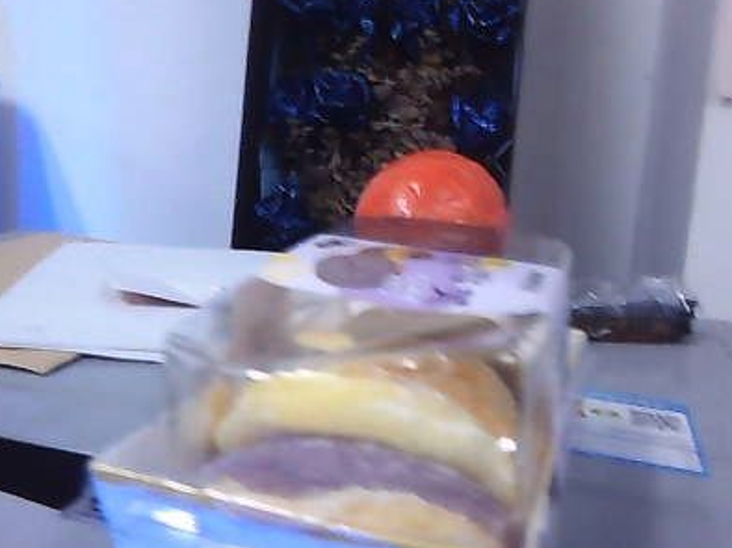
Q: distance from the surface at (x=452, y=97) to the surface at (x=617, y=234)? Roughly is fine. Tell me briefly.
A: Around 0.21 metres, point to point.
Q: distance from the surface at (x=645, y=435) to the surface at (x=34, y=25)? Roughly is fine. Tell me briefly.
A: Around 0.74 metres, point to point.
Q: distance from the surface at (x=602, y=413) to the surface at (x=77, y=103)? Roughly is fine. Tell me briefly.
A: Around 0.68 metres, point to point.
